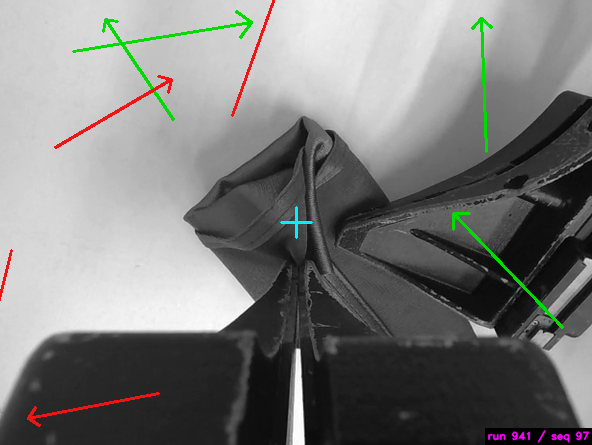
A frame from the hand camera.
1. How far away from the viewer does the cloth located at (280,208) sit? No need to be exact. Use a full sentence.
Along the camera's viewing axis, the cloth located at (280,208) is 15 cm out.
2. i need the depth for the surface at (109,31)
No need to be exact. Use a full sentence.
Along the camera's viewing axis, the surface at (109,31) is 15 cm out.
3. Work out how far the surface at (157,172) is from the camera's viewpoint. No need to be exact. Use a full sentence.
The surface at (157,172) is at a depth of 17 cm.
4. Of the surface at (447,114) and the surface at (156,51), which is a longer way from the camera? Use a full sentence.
Between the surface at (447,114) and the surface at (156,51), the one lying at greater depth is the surface at (447,114).
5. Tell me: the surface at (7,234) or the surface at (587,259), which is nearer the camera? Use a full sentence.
Out of the surface at (7,234) and the surface at (587,259), closest to the camera is the surface at (587,259).
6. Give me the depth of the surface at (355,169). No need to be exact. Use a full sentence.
The z-distance from the camera to the surface at (355,169) is 17 cm.
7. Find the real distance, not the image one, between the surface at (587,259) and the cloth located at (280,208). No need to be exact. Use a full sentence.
A straight line from the surface at (587,259) to the cloth located at (280,208) would be 12 cm long.
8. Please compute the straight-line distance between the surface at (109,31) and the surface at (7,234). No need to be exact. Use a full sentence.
The 3D distance between the surface at (109,31) and the surface at (7,234) comes to 10 cm.
